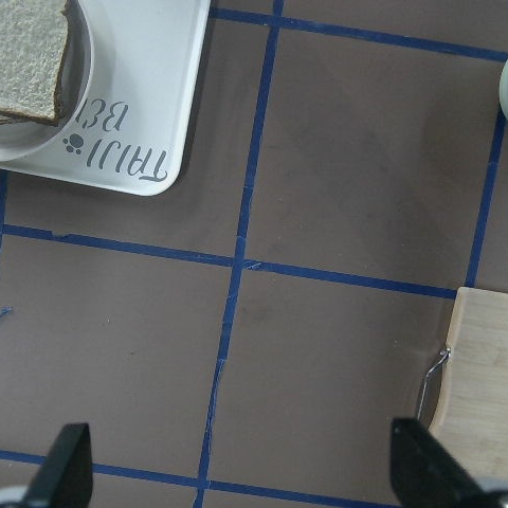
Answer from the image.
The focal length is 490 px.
how far is the bread seen at column 0, row 62 off the gripper centerline, left or right in millimetres? Tell me briefly.

Maybe 191 millimeters left.

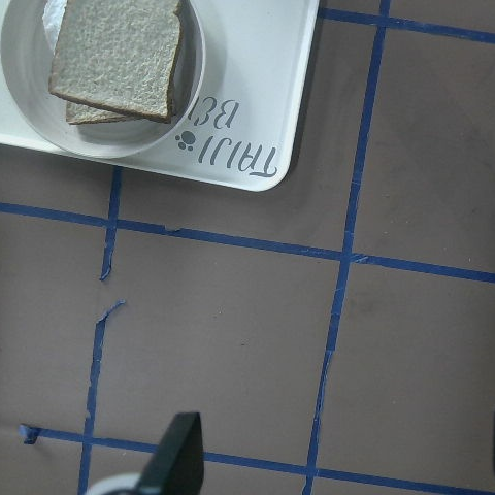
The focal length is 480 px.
how far is the bread seen at column 118, row 45 off the gripper centerline, left or right in millimetres? Tell me briefly.

Maybe 188 millimeters left.

